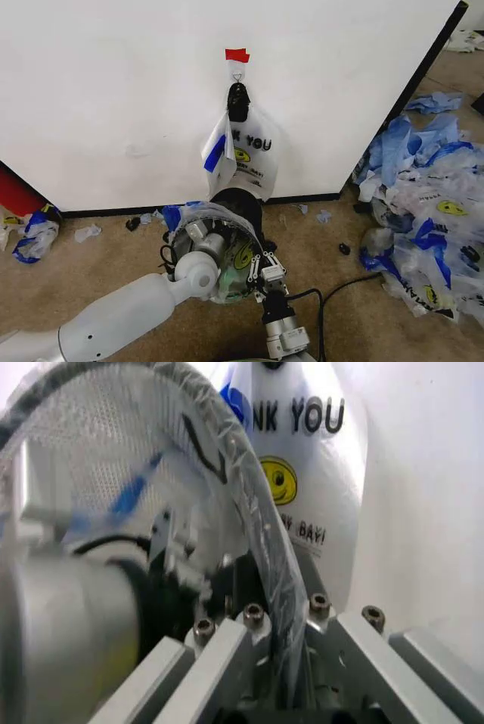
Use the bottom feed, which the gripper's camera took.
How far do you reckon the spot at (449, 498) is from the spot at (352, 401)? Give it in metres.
0.231 metres.

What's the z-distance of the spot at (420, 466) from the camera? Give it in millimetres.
414 millimetres.

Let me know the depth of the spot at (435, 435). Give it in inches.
15.6 inches.

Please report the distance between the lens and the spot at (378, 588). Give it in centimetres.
48.7 centimetres.

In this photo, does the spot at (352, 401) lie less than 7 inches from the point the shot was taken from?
No.

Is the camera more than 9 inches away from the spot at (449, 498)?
Yes.

